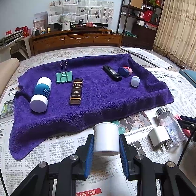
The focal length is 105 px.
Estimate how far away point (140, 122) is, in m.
0.19
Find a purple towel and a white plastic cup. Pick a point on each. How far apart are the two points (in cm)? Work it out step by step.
Purple towel: at (90, 101), depth ≈ 20.8 cm
White plastic cup: at (106, 137), depth ≈ 10.1 cm
Difference across the image ≈ 5.5 cm
Depth difference = 20.8 − 10.1 = 10.7 cm
Distance = √(difference across the image² + depth difference²) = √(5.5² + 10.7²) = 12.0 cm
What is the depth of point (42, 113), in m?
0.17
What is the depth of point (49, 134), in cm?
14.5
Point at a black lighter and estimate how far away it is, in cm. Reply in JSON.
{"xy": [112, 73], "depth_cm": 27.2}
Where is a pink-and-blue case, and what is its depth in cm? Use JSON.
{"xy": [125, 71], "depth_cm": 27.6}
